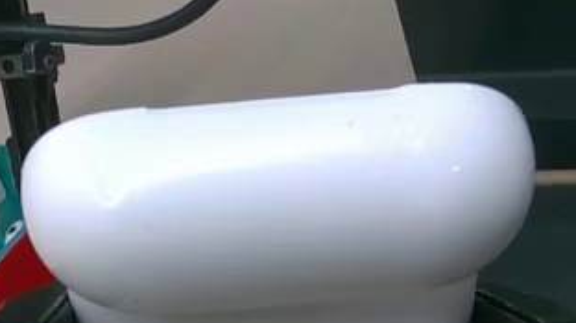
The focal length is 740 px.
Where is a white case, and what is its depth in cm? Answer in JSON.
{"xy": [268, 263], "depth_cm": 7.2}
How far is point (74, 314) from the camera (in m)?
0.090
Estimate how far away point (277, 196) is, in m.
0.070
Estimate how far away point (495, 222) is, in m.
0.072
